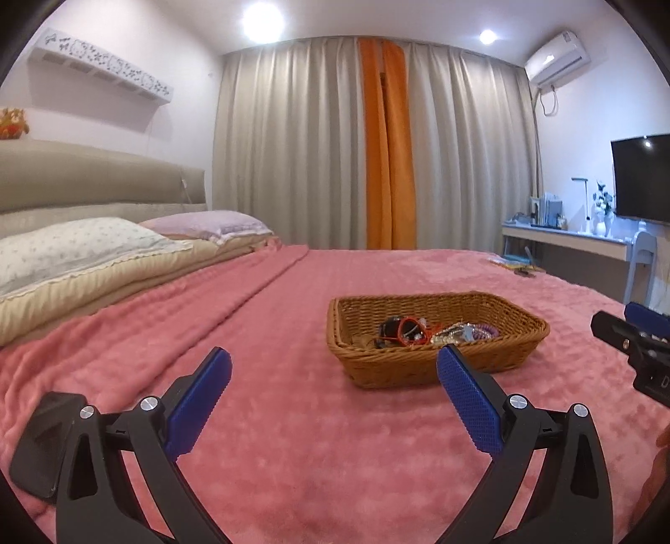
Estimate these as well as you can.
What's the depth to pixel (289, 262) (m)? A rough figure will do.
1.02 meters

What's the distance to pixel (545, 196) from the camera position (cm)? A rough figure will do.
161 centimeters

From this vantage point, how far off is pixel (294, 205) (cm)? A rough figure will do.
208 centimeters

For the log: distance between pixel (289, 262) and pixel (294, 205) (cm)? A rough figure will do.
119 centimeters

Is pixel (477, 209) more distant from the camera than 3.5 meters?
no

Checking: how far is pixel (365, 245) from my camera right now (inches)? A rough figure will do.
82 inches

